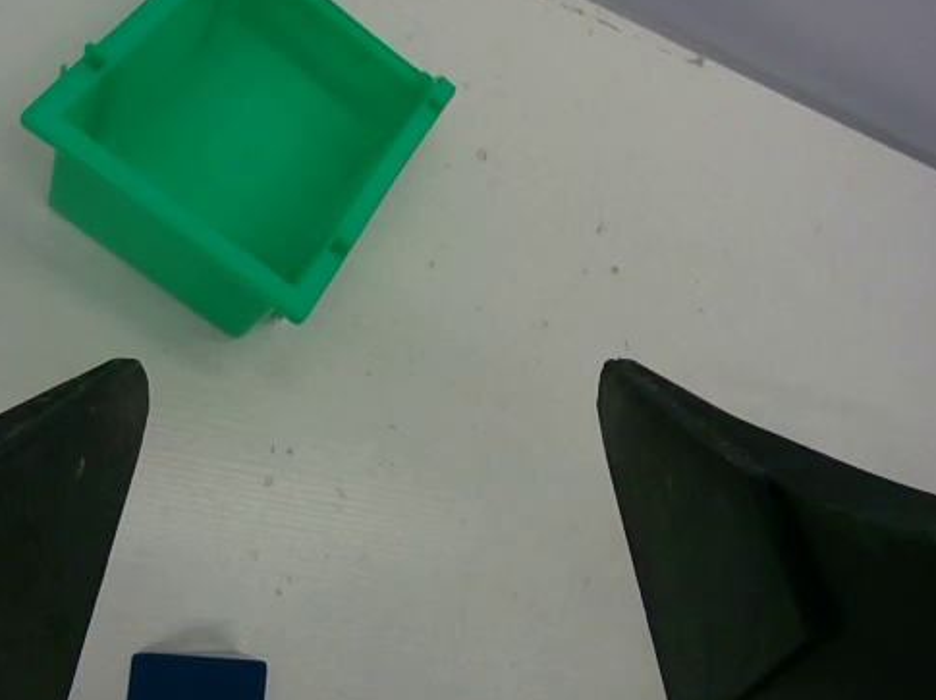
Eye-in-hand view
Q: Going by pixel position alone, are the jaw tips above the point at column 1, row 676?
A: Yes.
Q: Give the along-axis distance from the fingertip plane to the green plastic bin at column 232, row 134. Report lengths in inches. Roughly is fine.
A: 9 in ahead.
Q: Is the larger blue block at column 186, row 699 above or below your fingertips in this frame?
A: The larger blue block at column 186, row 699 appears below the fingertips in the frame.
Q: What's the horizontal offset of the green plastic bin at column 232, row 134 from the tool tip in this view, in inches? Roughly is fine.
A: 3 in left or so.
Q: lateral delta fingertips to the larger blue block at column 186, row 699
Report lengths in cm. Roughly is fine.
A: Probably 7 cm left.
